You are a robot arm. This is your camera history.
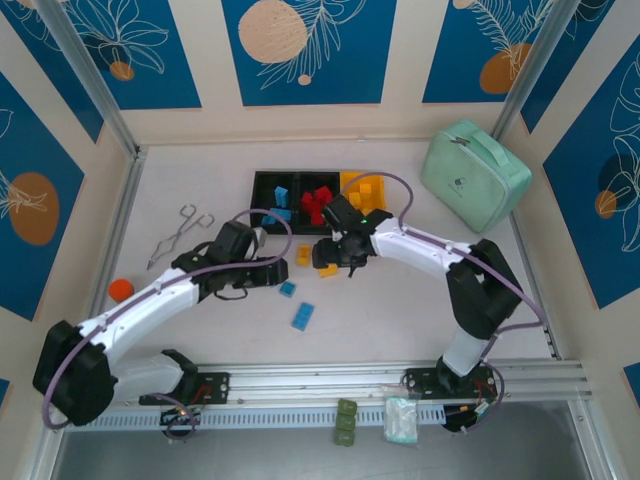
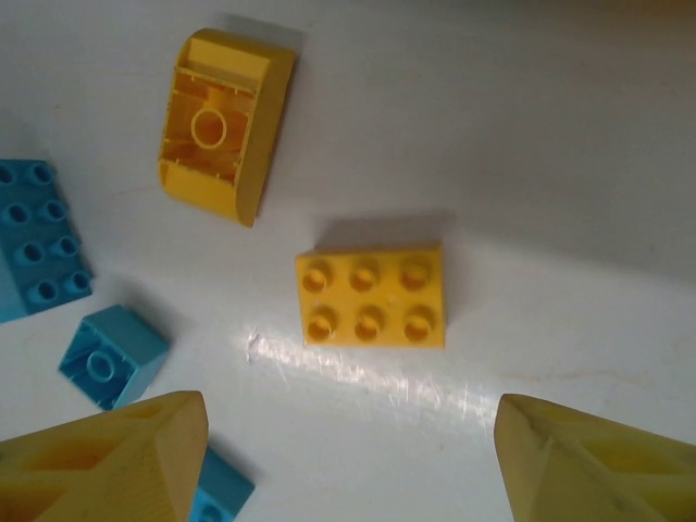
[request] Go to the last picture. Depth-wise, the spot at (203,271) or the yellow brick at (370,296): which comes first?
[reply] The yellow brick at (370,296)
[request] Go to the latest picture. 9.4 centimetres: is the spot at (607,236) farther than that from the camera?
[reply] Yes
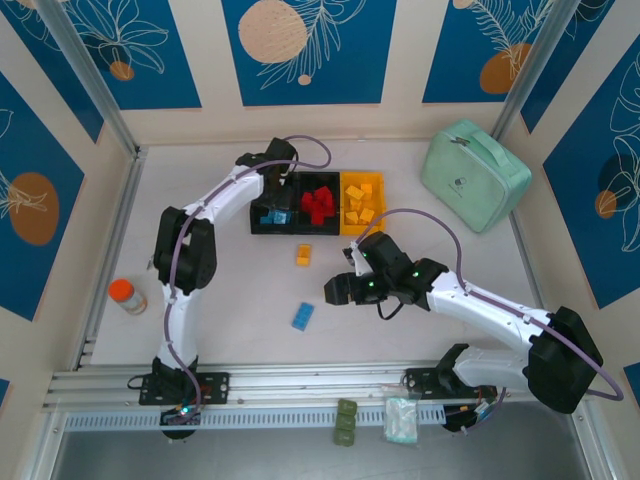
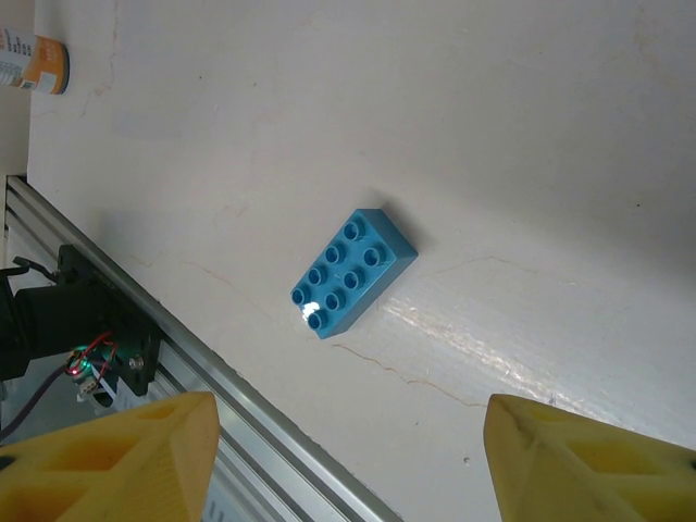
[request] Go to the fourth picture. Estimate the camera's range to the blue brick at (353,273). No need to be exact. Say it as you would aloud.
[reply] Twenty centimetres
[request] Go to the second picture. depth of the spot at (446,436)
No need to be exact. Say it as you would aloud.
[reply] Sixteen centimetres
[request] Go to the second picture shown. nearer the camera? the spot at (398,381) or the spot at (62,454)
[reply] The spot at (62,454)
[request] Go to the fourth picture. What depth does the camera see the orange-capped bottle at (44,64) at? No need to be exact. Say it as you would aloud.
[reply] Forty-one centimetres
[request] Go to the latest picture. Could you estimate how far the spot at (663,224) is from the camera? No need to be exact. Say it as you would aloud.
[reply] Fourteen centimetres
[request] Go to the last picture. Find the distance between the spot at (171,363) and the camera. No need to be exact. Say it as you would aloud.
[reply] Thirty-five centimetres
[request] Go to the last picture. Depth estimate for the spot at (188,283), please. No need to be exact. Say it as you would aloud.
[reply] Thirty-two centimetres
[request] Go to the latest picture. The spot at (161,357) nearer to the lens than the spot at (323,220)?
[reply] No
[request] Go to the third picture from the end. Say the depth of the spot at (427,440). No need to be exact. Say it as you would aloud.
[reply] Sixteen centimetres
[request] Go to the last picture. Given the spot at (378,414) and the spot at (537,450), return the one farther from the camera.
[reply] The spot at (378,414)
